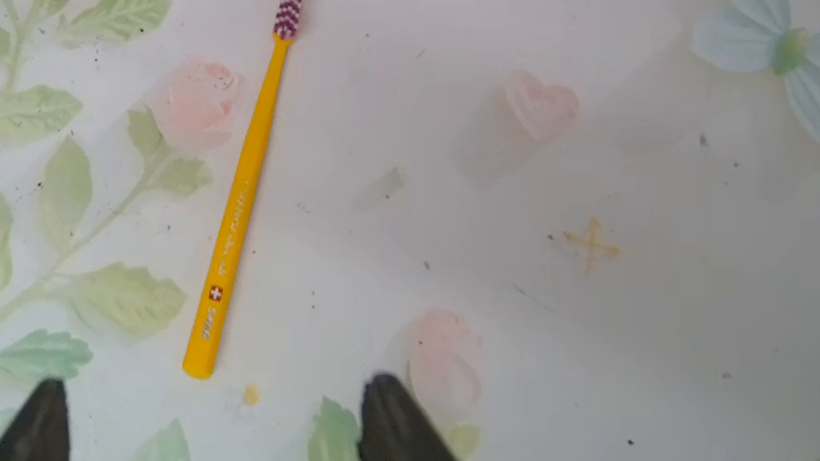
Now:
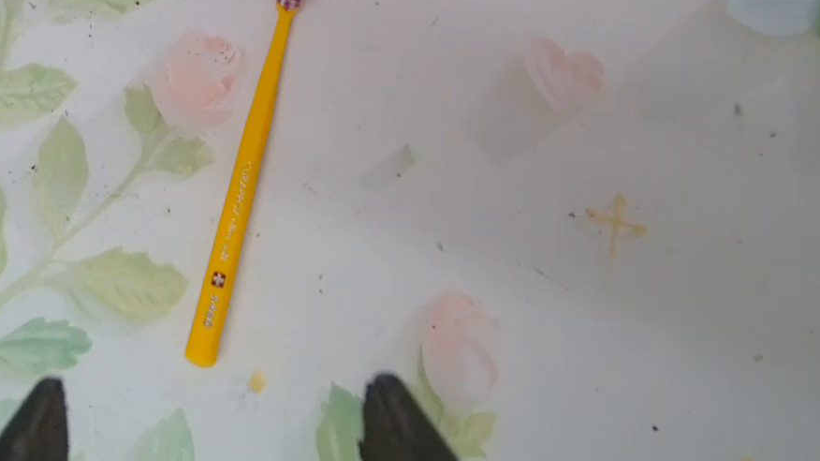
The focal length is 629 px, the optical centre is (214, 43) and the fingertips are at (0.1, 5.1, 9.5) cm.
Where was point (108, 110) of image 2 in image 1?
[111, 130]
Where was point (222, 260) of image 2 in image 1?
[219, 275]
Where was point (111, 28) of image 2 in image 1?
[116, 53]
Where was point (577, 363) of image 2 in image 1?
[556, 378]
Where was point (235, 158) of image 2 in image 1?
[233, 178]
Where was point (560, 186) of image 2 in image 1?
[538, 210]
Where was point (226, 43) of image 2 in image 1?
[225, 69]
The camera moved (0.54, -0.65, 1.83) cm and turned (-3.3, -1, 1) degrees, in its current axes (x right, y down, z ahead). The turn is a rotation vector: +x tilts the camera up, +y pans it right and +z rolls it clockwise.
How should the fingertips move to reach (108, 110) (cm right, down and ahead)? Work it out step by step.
In image 1: (111, 130)
Lens distortion: small
Without the rotation = (111, 130) rotated by (3.3, 1, -1) degrees = (124, 95)
Disparity in x = 124 - 108 = 16 px
Pixels from centre = 124 - 214 = -90 px
Depth = (focal length * move right - pixels from centre * move ahead) / disparity = (629 * 0.54 - (-90) * 1.83) / 16 = (339.66 - (-164.7)) / 16 = 504.36 / 16 = 31.5 cm
Right of the camera ≈ -5.4 cm
Down from the camera ≈ 3.1 cm
Offset = (right, down, depth) - fingertips = (-5.4, 3.1, 31.5) - (0.1, 5.1, 9.5) = (-5.5, -2.0, 22.0) cm
Would closing now pinch that exact spot? no
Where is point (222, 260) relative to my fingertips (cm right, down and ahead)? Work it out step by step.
In image 1: (219, 275)
Lens distortion: small, but non-square pixels can throw off triangulation
Depth by eye ≈ 27.8 cm
Right of the camera ≈ 0.3 cm
Down from the camera ≈ 8.9 cm
Offset = (right, down, depth) - fingertips = (0.3, 8.9, 27.8) - (0.1, 5.1, 9.5) = (0.2, 3.8, 18.3) cm
Would closing now pinch that exact spot? no
